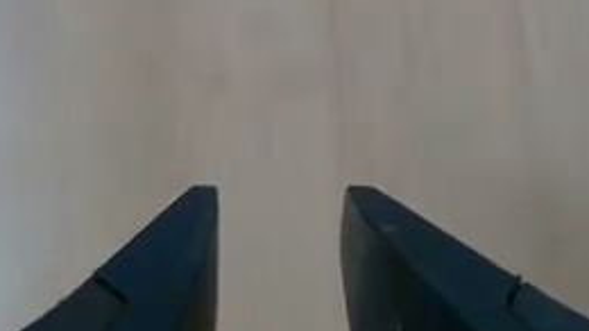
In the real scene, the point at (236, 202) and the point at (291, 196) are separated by 1.6 cm, point to point.
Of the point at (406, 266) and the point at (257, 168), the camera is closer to the point at (406, 266).
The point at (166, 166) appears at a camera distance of 20.2 cm.
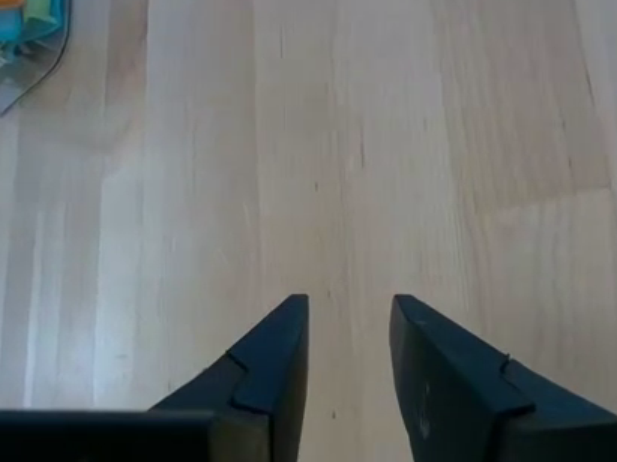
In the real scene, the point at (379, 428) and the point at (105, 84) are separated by 29.0 cm, point to point.
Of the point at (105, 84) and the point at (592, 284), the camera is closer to the point at (592, 284).
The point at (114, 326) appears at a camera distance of 28.5 cm.
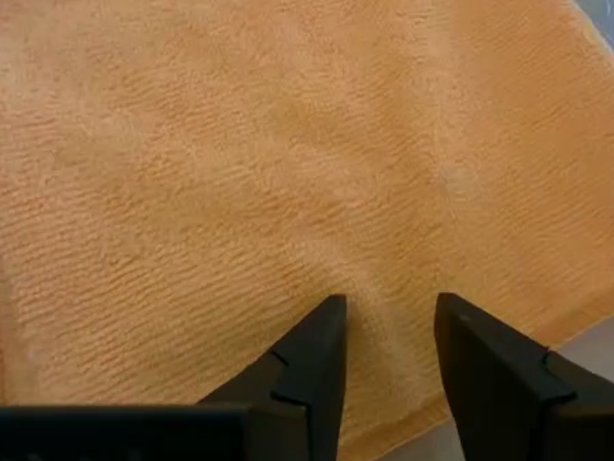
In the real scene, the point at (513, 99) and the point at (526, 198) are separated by 3.4 cm, point to point.
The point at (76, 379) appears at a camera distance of 10.3 cm.
